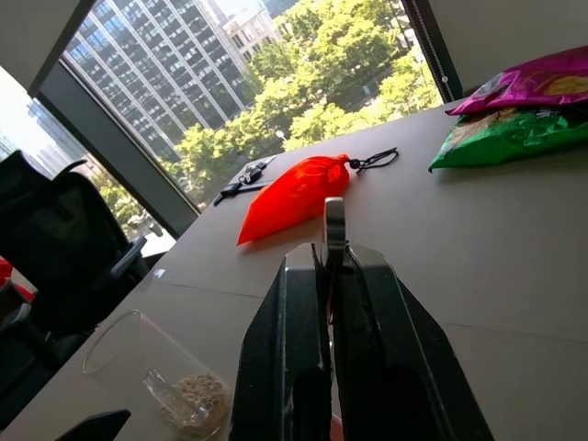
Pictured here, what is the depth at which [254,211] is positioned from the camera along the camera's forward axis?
568 mm

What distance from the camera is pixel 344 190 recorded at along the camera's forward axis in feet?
1.75

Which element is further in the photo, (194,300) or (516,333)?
(194,300)

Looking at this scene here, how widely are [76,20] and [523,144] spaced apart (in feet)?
3.25

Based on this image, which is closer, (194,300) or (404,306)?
(404,306)

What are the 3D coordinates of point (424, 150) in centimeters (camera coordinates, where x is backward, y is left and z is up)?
(-50.0, -18.0, 10.5)

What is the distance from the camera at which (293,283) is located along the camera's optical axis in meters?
0.07

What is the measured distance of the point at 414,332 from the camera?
63 millimetres

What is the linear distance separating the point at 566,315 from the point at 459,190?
18.2 centimetres

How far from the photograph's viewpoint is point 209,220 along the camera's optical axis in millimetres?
797

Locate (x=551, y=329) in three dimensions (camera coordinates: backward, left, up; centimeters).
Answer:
(-24.5, -17.3, -6.8)

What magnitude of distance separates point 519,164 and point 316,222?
25.1cm

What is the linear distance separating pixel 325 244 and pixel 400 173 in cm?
43.3

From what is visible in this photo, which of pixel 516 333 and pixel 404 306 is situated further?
pixel 516 333

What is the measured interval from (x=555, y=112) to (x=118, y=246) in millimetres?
1018

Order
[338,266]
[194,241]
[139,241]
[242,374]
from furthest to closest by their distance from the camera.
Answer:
[139,241]
[194,241]
[338,266]
[242,374]

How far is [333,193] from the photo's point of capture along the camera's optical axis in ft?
1.75

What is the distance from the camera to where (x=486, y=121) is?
15.81 inches

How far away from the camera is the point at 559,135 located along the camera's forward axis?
13.45 inches

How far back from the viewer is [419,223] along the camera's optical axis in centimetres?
39.2

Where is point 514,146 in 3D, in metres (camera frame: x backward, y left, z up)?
(-0.370, -0.225, 0.082)

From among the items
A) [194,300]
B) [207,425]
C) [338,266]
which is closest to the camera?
[338,266]

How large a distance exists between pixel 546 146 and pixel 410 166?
16.2 centimetres
